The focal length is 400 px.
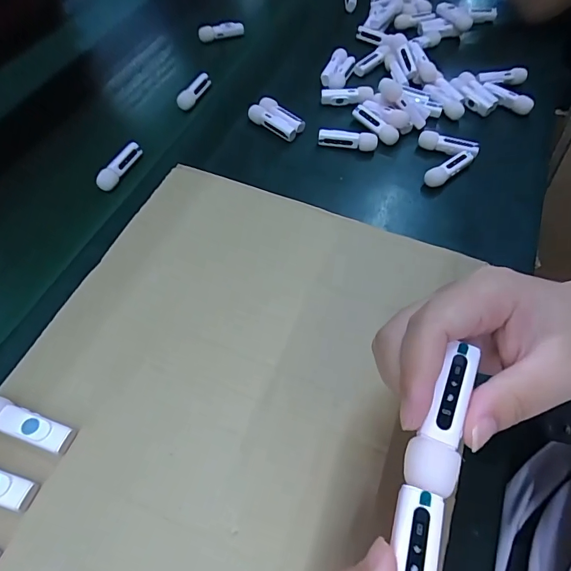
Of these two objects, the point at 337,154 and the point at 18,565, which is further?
the point at 337,154

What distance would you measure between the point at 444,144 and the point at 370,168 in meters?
0.088

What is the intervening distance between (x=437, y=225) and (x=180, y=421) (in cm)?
30.9

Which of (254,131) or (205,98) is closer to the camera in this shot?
(254,131)

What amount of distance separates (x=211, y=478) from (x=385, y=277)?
192 mm

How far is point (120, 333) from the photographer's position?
0.289 meters

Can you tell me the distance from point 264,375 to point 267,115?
0.322 meters

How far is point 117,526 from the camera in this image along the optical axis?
0.232 m

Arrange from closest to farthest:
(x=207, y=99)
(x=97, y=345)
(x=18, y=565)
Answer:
(x=18, y=565)
(x=97, y=345)
(x=207, y=99)

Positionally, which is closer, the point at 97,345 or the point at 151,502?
the point at 151,502

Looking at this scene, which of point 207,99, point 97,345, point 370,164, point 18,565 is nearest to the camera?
point 18,565

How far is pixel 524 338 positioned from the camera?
17.7cm

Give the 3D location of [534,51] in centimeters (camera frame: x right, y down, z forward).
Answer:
(37.7, -35.4, 60.4)

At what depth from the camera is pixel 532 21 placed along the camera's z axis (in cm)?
56.5

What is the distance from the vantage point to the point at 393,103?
0.461m

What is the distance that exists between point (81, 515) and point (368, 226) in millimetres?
288

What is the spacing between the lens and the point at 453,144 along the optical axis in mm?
448

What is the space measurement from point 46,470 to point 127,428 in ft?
0.164

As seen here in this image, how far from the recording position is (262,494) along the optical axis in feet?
0.796

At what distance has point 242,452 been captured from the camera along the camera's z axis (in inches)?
9.99

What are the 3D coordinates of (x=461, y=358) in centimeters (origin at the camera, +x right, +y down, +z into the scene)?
(7.6, 3.1, 17.2)

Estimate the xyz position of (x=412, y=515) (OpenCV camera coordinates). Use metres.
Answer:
(0.046, 0.083, 0.144)

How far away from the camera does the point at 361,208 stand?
0.415 m
